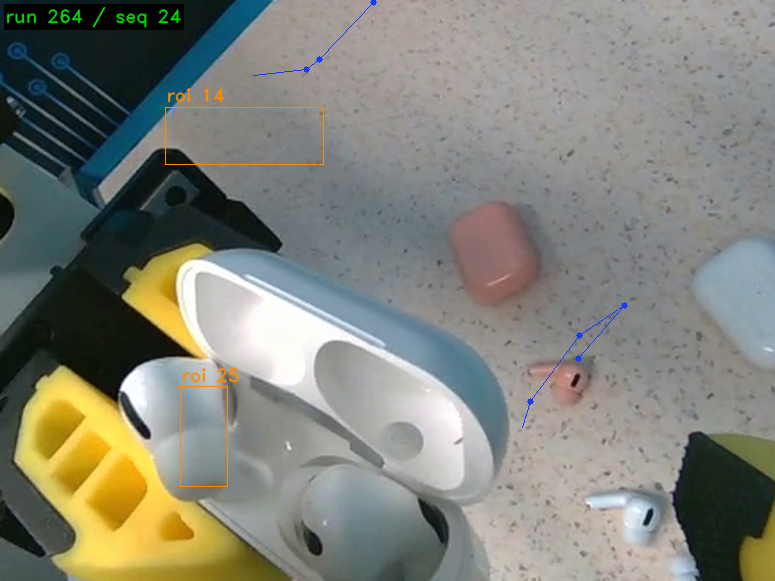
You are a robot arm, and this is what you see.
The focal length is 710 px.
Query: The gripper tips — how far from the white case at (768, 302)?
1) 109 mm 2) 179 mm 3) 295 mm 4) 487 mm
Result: 3
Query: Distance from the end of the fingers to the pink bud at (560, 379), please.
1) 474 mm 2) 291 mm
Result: 2
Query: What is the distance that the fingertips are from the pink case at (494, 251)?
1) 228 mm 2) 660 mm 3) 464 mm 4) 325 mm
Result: 4
